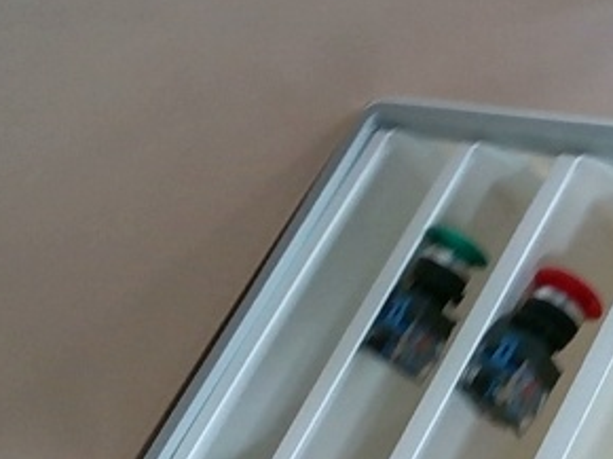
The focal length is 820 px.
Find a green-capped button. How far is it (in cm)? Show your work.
Pixel: (423, 292)
Edges: (392, 365), (464, 235)
Apparent size = √((464 − 392)² + (365 − 235)²) = 149 px
True size ≈ 7.6 cm
Distance = focal length × true size / apparent size = 820 × 7.6 / 149 = 41.8 cm
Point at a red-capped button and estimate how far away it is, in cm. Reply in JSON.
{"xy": [533, 339], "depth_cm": 38.6}
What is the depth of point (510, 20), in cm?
58.3
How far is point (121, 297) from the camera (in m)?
0.424
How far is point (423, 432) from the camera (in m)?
0.376
